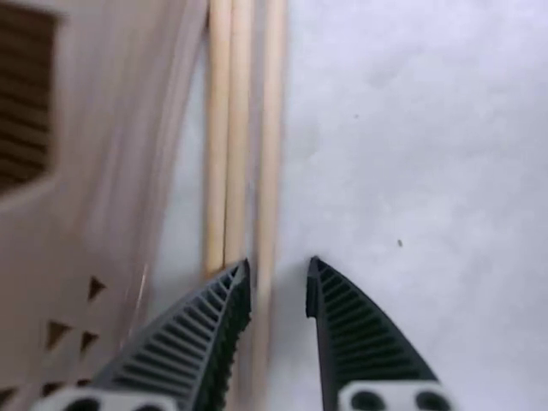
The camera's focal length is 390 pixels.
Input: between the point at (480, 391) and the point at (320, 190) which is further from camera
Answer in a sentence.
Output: When the point at (480, 391) and the point at (320, 190) are compared by camera distance, the farther is the point at (480, 391).
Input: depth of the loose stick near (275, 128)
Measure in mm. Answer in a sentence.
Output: The camera sees the loose stick near (275, 128) at a depth of 113 mm.
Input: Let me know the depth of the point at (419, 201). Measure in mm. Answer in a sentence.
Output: The point at (419, 201) is at a depth of 116 mm.
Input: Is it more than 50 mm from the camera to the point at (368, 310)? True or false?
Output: True
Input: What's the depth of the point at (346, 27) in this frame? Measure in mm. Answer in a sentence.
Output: The distance from the camera to the point at (346, 27) is 102 mm.
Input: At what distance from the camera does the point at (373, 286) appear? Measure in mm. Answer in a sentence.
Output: The point at (373, 286) lies at roughly 128 mm from the camera.
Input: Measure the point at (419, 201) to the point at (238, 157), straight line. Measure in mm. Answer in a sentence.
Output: The straight-line distance between the point at (419, 201) and the point at (238, 157) is 56 mm.
